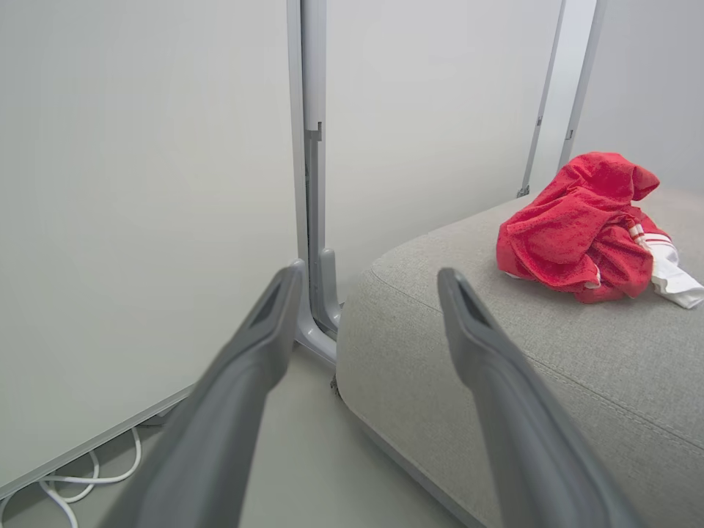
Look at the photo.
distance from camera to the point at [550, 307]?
It's 37.4 cm away.
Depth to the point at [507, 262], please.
Approximately 40.2 cm.
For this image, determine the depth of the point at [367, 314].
Estimated at 49.3 cm.
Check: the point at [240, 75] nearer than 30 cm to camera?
no
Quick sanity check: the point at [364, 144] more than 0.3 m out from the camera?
yes
